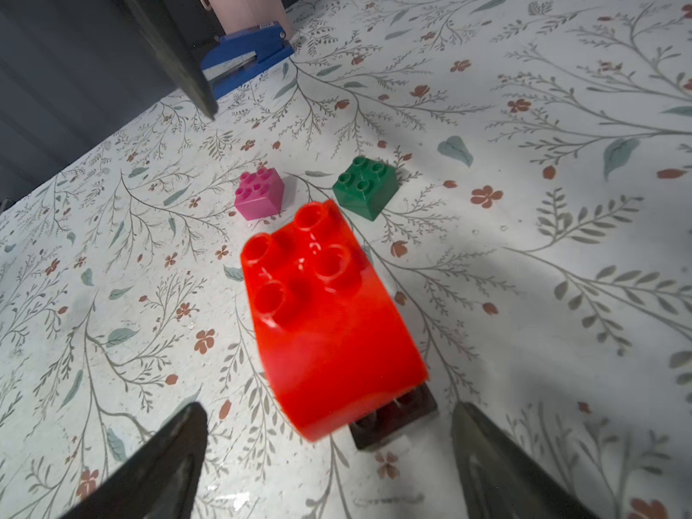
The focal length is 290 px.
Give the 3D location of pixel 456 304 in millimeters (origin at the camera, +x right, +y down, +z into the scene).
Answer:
(57, 22, 156)

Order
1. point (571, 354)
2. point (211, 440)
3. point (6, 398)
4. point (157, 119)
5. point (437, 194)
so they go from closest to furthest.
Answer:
1. point (571, 354)
2. point (211, 440)
3. point (437, 194)
4. point (6, 398)
5. point (157, 119)

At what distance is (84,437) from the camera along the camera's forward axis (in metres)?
0.18

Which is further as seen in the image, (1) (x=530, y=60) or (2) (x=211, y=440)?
(1) (x=530, y=60)

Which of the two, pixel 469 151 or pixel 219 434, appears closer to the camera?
pixel 219 434

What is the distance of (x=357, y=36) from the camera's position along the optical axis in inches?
13.83

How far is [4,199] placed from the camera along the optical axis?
458mm

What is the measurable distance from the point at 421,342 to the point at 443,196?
0.09 m

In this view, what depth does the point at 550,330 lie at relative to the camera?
137mm

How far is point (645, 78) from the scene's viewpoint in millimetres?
192

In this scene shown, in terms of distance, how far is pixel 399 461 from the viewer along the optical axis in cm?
12.9

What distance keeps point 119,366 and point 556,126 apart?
336 mm

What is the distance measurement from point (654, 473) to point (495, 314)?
6.8cm

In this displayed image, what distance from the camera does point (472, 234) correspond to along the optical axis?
0.17 m

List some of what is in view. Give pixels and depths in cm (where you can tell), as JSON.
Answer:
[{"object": "black brick", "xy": [396, 418]}, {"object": "pink brick", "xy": [259, 198], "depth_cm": 22.1}, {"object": "blue stapler", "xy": [243, 54], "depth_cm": 38.5}, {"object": "dark green brick", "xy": [365, 187], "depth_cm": 18.8}]

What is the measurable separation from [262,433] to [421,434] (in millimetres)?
80

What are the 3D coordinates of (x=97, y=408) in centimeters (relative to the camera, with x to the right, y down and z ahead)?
(-16.7, 9.4, 18.9)

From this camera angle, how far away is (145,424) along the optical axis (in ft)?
0.57
